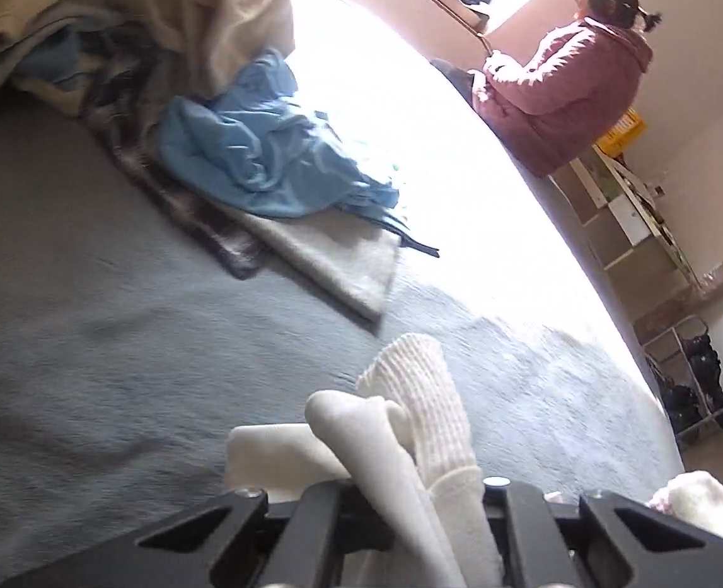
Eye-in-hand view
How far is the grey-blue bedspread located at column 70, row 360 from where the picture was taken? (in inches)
8.8 in
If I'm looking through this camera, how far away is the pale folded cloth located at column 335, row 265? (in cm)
41.1 cm
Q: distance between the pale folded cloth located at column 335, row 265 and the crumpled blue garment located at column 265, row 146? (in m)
0.128 m
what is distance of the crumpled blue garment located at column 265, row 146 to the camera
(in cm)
40.7 cm
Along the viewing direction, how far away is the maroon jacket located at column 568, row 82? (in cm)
110.8 cm
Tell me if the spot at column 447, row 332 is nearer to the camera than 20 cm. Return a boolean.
False
